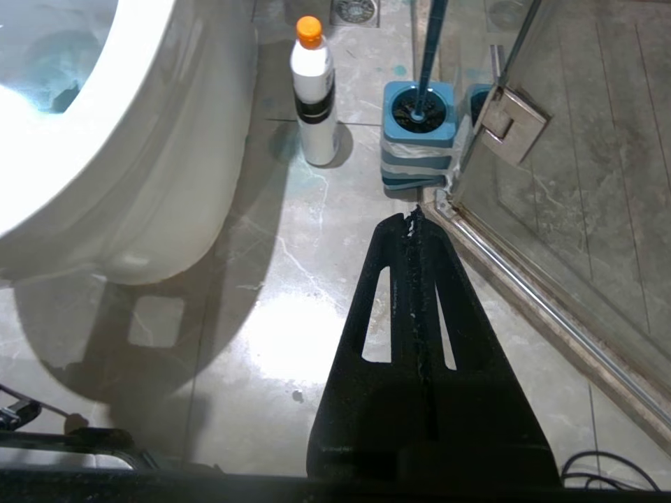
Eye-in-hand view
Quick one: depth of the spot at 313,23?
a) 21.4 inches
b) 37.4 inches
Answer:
a
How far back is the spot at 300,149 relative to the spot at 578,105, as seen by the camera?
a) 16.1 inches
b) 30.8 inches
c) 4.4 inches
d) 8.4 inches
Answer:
a
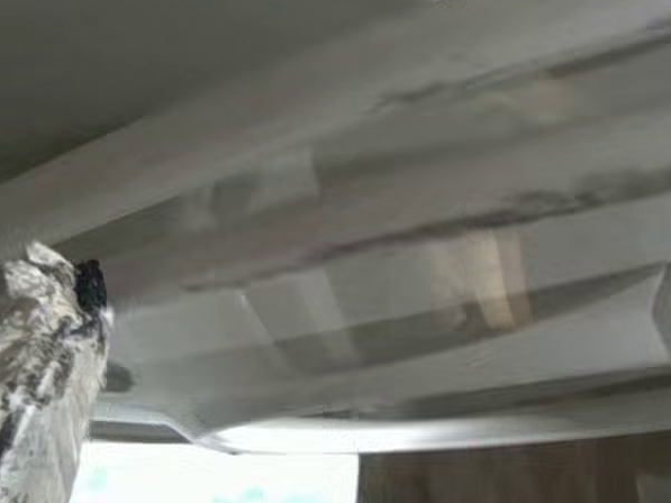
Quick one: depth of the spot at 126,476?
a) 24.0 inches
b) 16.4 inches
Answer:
b
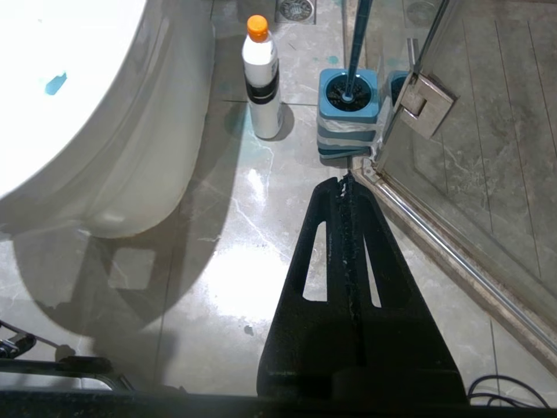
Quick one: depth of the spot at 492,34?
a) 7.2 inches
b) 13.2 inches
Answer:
b
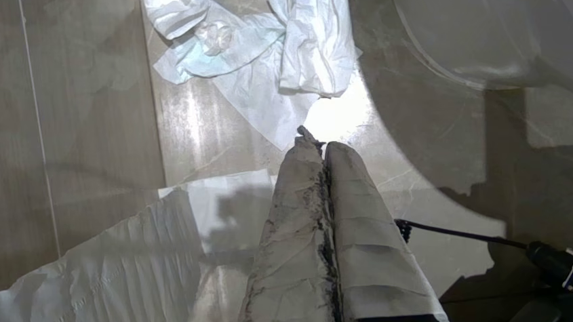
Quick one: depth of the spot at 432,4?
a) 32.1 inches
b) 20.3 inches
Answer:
b
